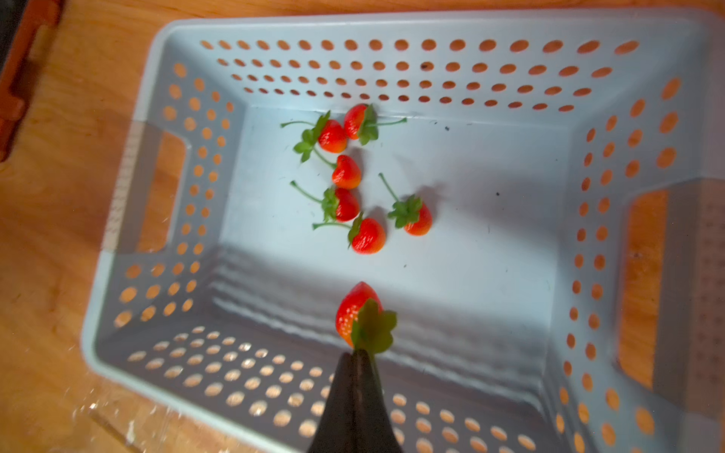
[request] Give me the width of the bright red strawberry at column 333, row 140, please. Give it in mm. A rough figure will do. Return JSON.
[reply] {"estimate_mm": 22}
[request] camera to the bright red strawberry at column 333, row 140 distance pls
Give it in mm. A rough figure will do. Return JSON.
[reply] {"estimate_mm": 203}
